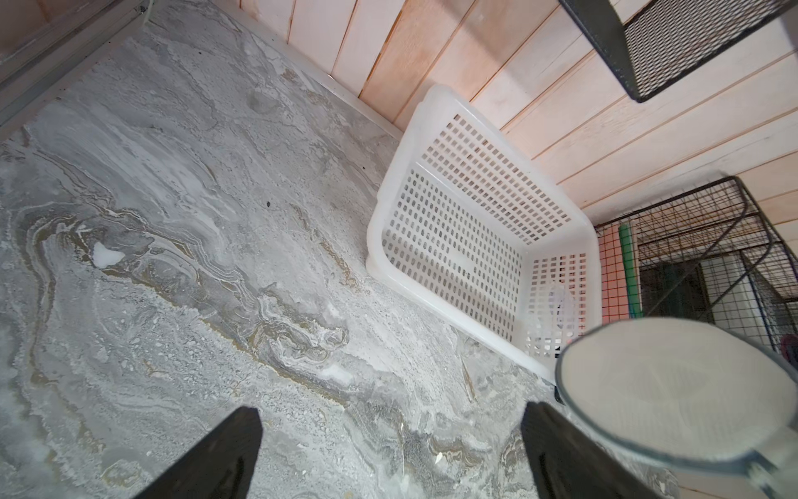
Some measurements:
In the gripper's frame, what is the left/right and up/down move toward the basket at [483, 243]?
5.8 inches to the right and 3.9 inches down
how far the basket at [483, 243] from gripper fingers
15.3 inches
